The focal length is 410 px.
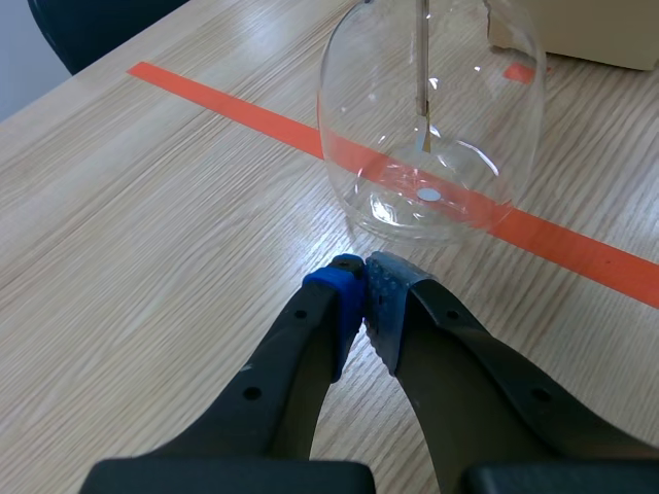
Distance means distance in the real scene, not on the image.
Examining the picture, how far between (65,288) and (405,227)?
0.195m

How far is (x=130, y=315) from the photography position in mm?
210

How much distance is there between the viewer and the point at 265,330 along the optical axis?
0.615 ft

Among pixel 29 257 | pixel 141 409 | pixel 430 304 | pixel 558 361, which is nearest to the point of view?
pixel 430 304

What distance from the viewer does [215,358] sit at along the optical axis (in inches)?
7.27

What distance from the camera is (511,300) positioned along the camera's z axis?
0.170 m

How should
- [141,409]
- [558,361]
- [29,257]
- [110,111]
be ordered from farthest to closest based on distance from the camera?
[110,111] > [29,257] > [141,409] > [558,361]

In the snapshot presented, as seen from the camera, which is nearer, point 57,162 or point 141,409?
point 141,409

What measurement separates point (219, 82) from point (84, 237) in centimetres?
16.3

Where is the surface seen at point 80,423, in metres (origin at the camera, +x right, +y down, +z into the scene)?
(-0.114, 0.076, 0.181)

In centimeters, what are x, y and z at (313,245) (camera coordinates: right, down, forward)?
(-1.0, -0.5, 21.0)

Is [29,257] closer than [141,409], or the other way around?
[141,409]

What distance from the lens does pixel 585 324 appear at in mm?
157

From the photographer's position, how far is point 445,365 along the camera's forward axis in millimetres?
86

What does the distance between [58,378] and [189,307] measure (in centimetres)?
7.2

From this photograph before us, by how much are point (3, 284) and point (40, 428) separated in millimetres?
111

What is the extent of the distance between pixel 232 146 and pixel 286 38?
138 millimetres

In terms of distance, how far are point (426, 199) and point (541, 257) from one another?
0.061 meters

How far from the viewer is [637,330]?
5.97 inches

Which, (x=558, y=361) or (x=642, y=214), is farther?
(x=642, y=214)

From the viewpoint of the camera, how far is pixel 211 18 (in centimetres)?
40.8

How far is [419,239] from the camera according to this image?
0.644 ft

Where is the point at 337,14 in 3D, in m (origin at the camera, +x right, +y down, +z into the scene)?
(0.004, -0.211, 0.352)
